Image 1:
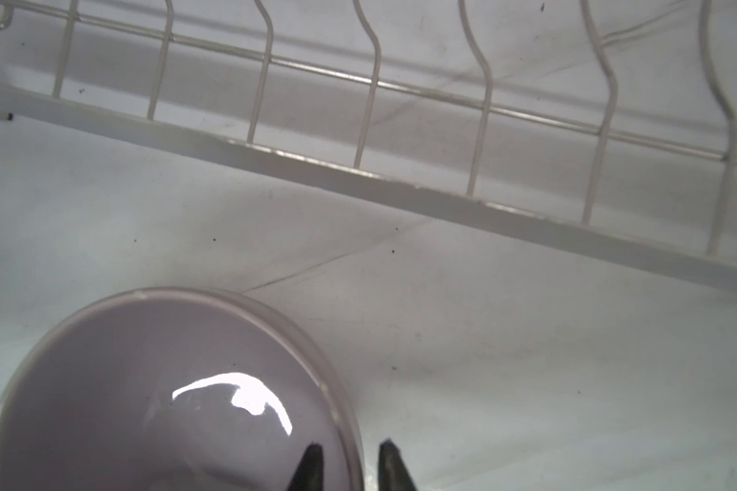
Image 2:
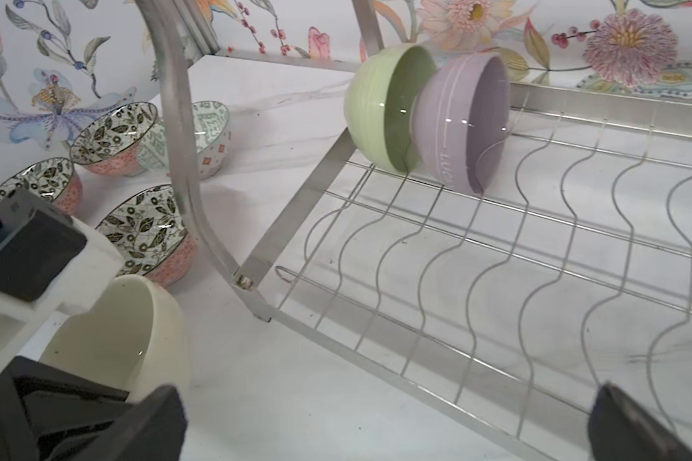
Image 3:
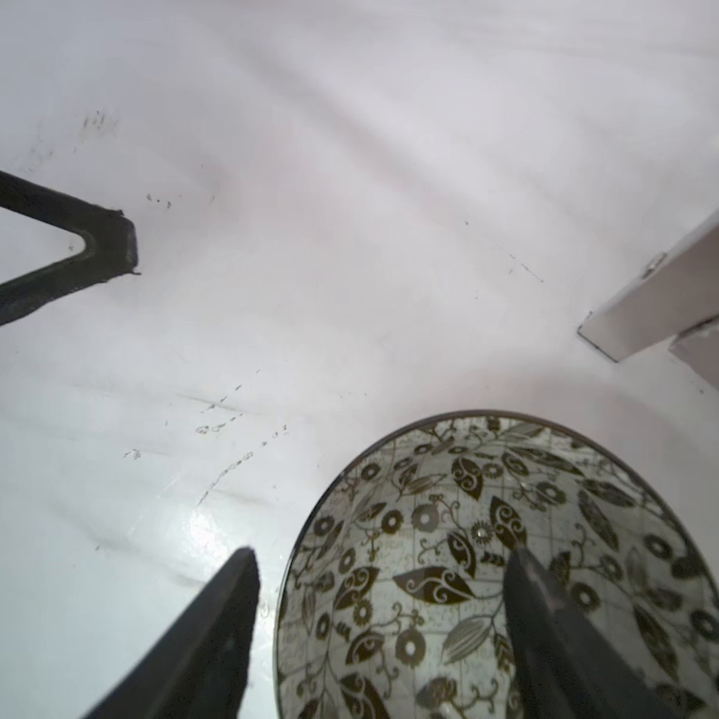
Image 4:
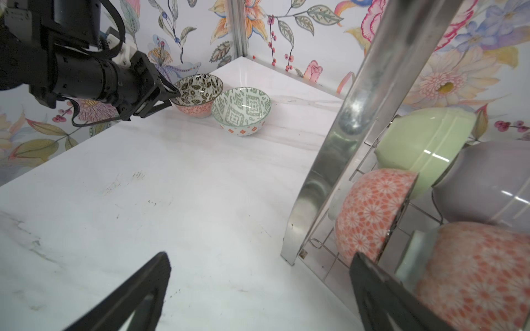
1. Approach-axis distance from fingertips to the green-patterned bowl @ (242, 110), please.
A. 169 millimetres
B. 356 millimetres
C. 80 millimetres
B
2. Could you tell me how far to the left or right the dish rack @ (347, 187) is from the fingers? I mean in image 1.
Right: 2 millimetres
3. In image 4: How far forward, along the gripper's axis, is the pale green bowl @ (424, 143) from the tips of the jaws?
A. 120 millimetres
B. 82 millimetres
A
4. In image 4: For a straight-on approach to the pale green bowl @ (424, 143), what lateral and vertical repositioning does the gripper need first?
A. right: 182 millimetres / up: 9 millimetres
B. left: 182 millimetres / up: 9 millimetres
A
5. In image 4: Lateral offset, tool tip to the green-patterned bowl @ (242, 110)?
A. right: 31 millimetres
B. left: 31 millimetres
B
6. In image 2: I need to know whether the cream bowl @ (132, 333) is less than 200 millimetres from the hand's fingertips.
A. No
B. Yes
A
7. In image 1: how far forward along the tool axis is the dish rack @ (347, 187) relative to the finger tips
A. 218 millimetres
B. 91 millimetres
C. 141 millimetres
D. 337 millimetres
B
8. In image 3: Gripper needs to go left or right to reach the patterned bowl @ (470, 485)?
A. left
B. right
B
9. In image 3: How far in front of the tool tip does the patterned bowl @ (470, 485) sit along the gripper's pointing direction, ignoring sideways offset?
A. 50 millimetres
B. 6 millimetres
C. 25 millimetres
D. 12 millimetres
A
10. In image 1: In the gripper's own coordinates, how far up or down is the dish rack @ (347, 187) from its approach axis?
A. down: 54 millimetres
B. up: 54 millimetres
B
